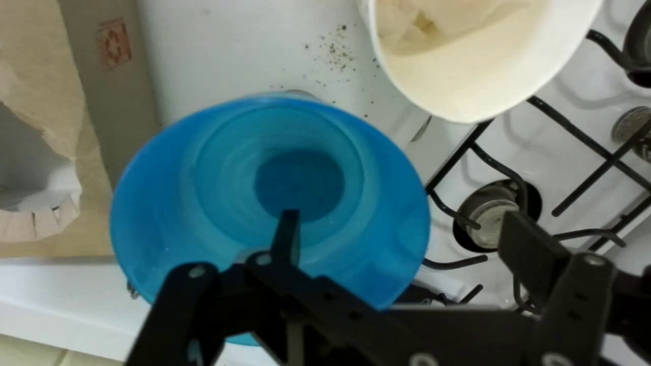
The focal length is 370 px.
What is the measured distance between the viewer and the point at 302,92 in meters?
0.249

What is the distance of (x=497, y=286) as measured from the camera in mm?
448

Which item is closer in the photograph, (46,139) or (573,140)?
(46,139)

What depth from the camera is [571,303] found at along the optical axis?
3.49 inches

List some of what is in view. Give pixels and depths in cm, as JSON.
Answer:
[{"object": "cup", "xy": [472, 94], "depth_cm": 16.4}]

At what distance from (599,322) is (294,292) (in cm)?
6.9

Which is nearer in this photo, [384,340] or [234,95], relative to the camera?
[384,340]

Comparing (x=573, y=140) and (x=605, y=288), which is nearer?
(x=605, y=288)

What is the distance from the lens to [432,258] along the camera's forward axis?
0.420m

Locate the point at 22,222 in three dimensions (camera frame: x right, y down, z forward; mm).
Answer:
(-161, 20, 197)

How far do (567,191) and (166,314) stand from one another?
1.396 feet

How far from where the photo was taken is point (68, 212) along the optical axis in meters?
0.193

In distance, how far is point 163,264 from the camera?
16.1 centimetres

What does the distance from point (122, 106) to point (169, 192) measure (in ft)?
0.225

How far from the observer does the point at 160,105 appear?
242mm

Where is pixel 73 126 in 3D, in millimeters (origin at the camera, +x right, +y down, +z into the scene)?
(-114, -26, 167)

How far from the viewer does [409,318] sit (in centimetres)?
9.0

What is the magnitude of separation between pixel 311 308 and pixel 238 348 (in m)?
0.242
